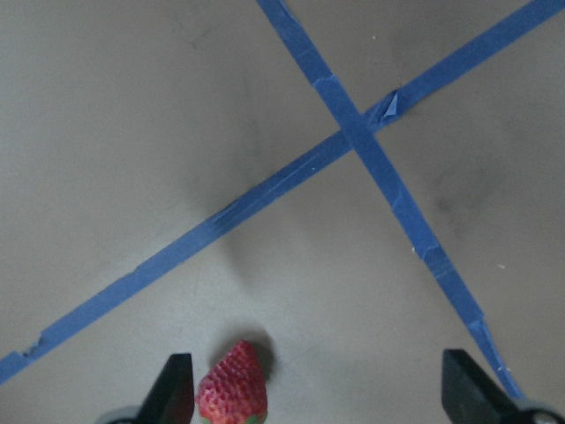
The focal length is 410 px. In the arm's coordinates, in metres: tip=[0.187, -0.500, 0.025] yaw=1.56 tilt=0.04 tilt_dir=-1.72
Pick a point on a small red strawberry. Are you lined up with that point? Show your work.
Small red strawberry: at (232, 390)
Going straight down, the gripper lands at: (313, 333)
Offset right in the image ≈ -0.034 m
Offset up in the image ≈ -0.014 m
Image right, in the arm's axes = (cos(yaw), sin(yaw)) = (cos(1.56), sin(1.56)) = (0.011, 1.000)
Image up, in the arm's axes = (-sin(yaw), cos(yaw)) = (-1.000, 0.011)
Move = offset right · image right + offset up · image up = -0.034 · (0.011, 1.000) + (-0.014) · (-1.000, 0.011) = (0.014, -0.034) m
New position = tip + move = (0.187, -0.500) + (0.014, -0.034) = (0.201, -0.534) m
Length of the move = √(0.014² + (-0.034)²) = 0.037 m
Lined up (within 0.02 m)? 0.037 ≥ 0.02, so no
